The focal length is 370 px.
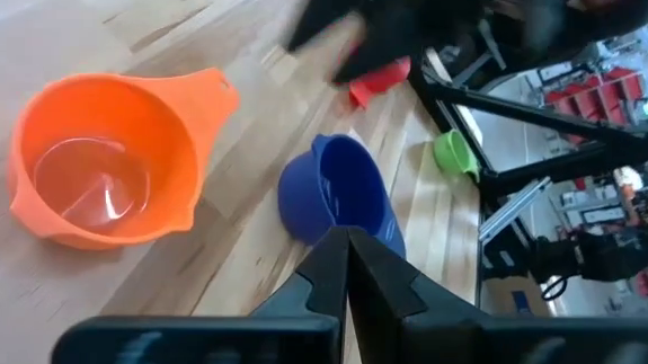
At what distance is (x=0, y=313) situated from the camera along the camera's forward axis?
0.152 metres

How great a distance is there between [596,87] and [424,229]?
6.412 meters

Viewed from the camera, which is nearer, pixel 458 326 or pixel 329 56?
pixel 458 326

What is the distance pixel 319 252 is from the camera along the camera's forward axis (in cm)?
8.4

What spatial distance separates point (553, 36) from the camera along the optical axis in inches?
7.16

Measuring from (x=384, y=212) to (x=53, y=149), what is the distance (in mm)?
228

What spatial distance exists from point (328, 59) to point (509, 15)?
0.807 ft

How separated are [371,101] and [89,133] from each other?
0.334 m

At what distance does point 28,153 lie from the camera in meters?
0.165

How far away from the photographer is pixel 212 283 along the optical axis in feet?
0.754

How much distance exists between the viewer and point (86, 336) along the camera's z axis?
3.4 centimetres

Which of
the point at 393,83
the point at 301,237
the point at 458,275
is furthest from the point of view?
the point at 458,275

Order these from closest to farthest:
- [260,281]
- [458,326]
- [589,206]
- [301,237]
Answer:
1. [458,326]
2. [260,281]
3. [301,237]
4. [589,206]

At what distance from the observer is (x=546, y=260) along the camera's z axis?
2.491ft

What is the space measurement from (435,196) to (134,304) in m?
0.425

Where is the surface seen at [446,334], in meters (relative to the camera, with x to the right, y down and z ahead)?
(0.015, 0.019, 0.046)

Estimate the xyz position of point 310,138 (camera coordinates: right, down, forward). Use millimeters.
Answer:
(-13, -42, 347)

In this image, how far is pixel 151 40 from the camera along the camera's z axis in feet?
0.802

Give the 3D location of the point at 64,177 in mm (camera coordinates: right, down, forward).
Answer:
(-133, -2, 182)

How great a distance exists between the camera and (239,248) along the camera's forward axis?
252 mm

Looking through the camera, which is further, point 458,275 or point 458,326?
point 458,275

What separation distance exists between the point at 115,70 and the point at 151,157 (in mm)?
64

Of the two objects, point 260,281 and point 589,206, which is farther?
point 589,206
